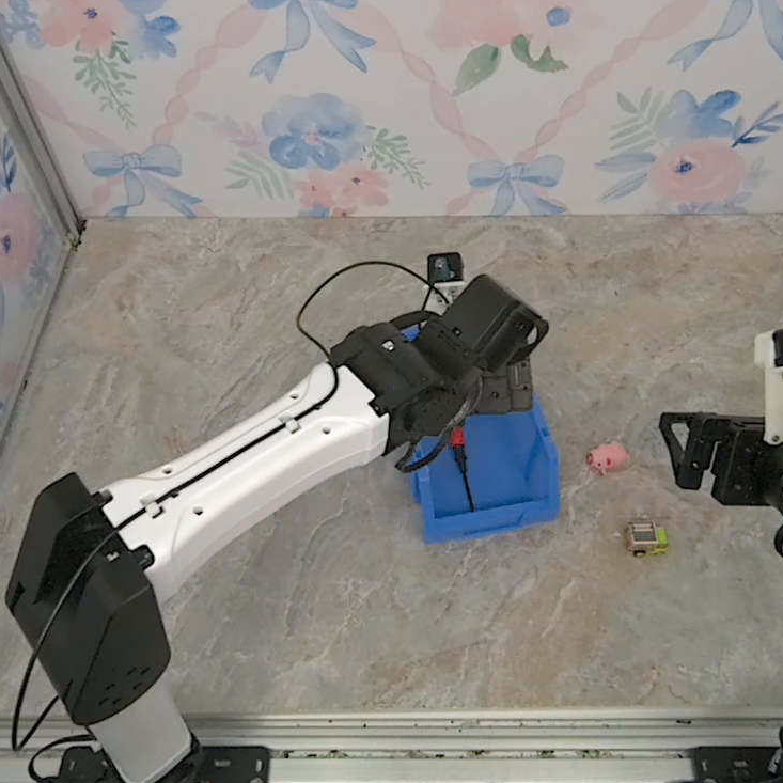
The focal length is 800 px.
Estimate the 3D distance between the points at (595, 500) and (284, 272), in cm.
53.8
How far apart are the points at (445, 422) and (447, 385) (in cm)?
3.5
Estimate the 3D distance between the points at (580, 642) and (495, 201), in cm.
65.1
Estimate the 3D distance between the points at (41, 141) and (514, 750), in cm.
97.5
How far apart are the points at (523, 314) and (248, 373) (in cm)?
55.4
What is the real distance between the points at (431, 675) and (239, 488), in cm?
45.9
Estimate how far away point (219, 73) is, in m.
1.06
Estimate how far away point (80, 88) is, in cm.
107.6
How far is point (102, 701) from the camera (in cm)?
45.5
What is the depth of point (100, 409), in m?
1.02
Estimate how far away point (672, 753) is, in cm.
79.0
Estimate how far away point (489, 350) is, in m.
0.60
